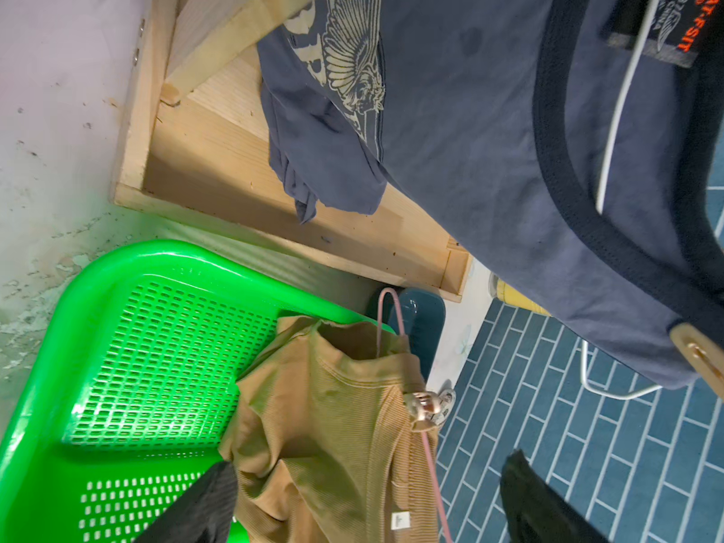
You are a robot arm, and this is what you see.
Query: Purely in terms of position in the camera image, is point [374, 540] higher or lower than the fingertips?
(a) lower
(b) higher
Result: a
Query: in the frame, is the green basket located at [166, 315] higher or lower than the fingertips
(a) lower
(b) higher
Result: b
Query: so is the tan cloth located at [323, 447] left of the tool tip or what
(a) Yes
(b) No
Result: a
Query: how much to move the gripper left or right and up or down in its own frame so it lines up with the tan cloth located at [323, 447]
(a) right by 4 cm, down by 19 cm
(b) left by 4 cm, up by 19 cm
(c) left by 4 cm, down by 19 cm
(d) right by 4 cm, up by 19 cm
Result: c
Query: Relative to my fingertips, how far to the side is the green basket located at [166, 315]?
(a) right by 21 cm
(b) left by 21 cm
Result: b
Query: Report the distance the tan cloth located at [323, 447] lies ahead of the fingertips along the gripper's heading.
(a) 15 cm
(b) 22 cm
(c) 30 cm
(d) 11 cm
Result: a
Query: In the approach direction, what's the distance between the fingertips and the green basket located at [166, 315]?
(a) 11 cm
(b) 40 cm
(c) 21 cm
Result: c
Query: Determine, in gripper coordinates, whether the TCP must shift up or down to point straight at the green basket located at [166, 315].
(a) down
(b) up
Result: a
